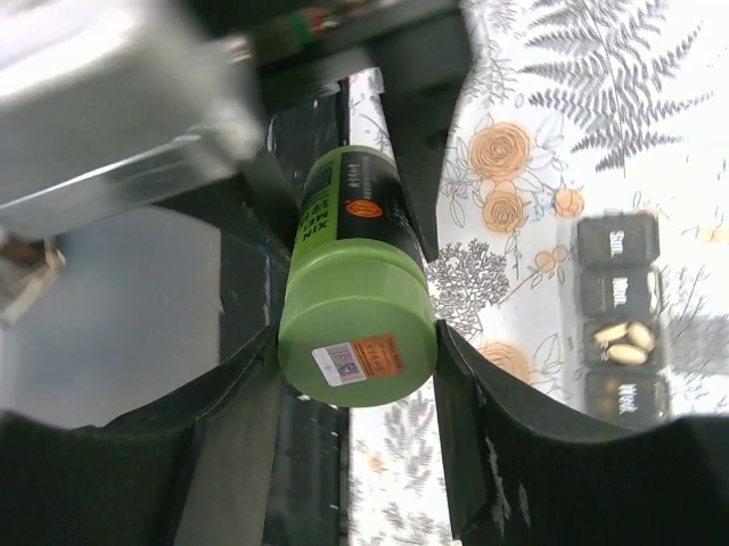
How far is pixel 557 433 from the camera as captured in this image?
6.2 cm

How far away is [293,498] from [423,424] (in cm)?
13.0

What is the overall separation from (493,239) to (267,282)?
7.41 inches

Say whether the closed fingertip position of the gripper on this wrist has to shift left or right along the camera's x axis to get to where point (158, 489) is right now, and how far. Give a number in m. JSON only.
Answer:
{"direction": "left", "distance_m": 0.026}

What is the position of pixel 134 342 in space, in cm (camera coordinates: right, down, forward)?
(-23.2, 6.6, 44.9)

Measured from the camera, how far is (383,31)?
9.2 centimetres

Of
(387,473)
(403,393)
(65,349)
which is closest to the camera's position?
(403,393)

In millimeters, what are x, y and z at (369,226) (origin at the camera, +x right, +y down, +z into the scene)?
(2, -17, 150)

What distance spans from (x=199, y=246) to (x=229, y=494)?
1.185ft

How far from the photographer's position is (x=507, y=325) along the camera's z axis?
0.945 feet

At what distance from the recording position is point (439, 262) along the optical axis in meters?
0.312

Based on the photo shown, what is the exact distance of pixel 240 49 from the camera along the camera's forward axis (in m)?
0.095

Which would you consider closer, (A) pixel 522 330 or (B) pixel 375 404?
(B) pixel 375 404

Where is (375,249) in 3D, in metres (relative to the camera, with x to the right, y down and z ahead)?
(0.003, -0.009, 0.140)

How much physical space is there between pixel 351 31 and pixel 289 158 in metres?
0.298

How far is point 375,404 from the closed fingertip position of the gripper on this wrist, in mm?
24

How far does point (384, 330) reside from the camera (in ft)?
0.427

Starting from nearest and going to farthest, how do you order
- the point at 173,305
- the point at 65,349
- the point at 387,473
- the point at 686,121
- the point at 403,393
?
1. the point at 403,393
2. the point at 686,121
3. the point at 387,473
4. the point at 173,305
5. the point at 65,349

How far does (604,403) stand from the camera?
0.793ft

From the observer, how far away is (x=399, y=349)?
0.135 meters

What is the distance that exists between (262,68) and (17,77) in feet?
0.205

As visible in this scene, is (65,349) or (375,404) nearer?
(375,404)

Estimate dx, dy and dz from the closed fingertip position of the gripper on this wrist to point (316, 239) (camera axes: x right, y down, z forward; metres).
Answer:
(-0.015, -0.032, 0.002)

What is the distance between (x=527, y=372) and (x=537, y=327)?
0.029 m

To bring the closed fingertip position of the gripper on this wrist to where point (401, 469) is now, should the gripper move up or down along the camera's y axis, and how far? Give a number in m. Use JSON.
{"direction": "down", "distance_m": 0.115}

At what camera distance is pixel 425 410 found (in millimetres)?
308
